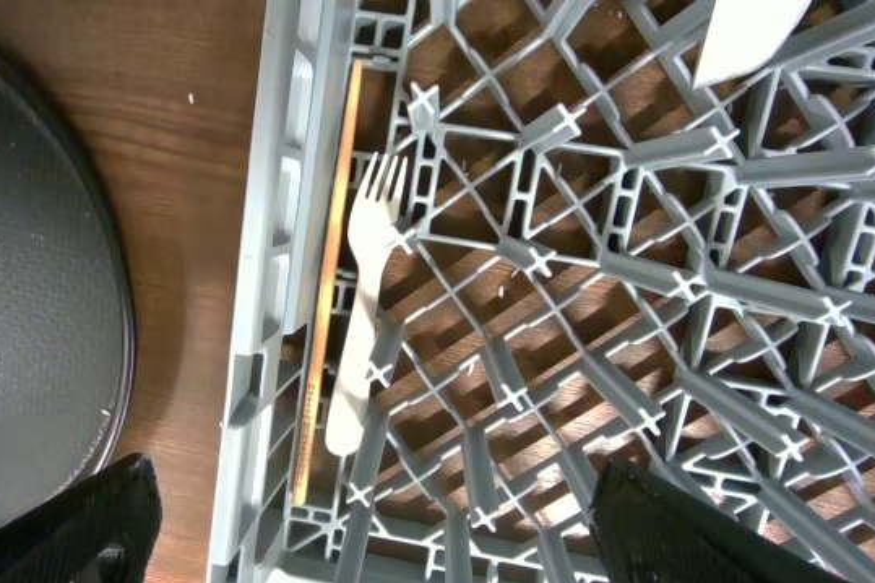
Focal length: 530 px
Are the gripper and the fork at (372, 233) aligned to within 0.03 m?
yep
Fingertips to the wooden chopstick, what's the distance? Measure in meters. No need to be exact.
0.19
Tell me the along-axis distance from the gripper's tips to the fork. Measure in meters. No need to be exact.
0.18
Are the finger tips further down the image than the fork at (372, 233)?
yep
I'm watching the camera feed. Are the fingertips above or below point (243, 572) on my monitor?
above
